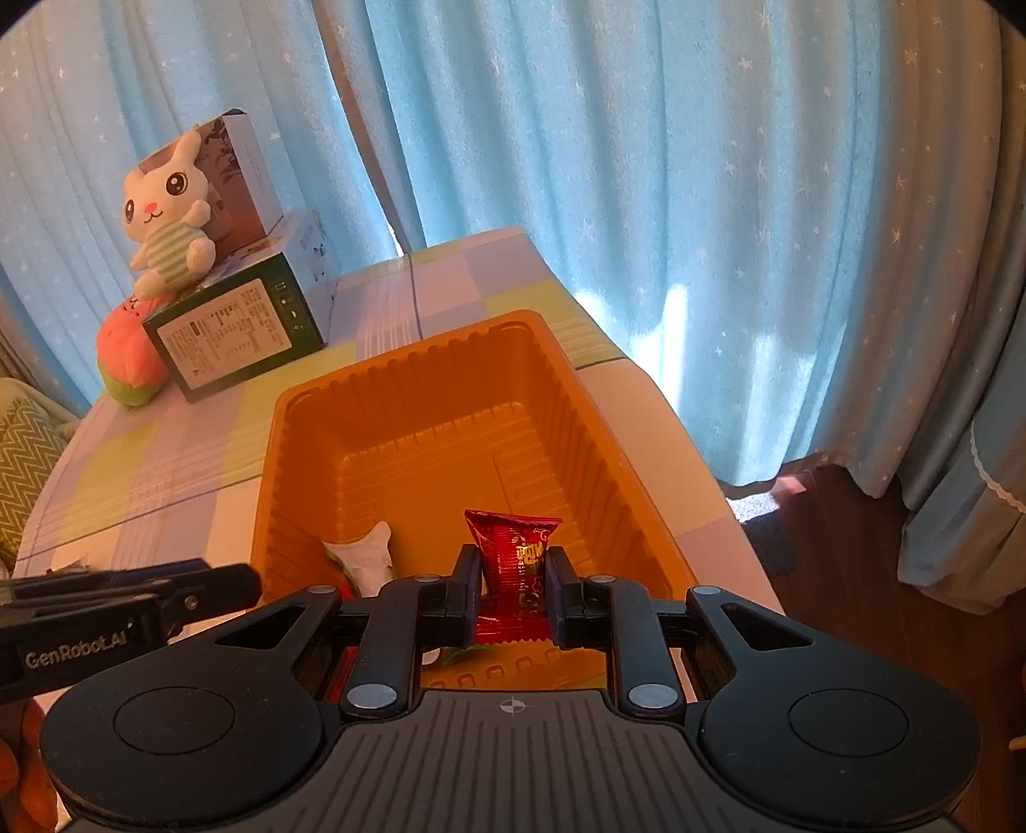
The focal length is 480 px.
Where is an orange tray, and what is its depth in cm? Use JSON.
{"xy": [482, 414], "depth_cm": 38.2}
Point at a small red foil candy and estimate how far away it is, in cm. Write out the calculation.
Position in the image: (511, 542)
Edge pixels: (501, 641), (512, 515)
Apparent size = √((512 - 501)² + (641 - 515)²) = 126 px
True size ≈ 3.8 cm
Depth = focal length × true size / apparent size = 480 × 3.8 / 126 = 14.5 cm
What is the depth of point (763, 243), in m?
0.665
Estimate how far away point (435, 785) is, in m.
0.042
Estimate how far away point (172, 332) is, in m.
0.444
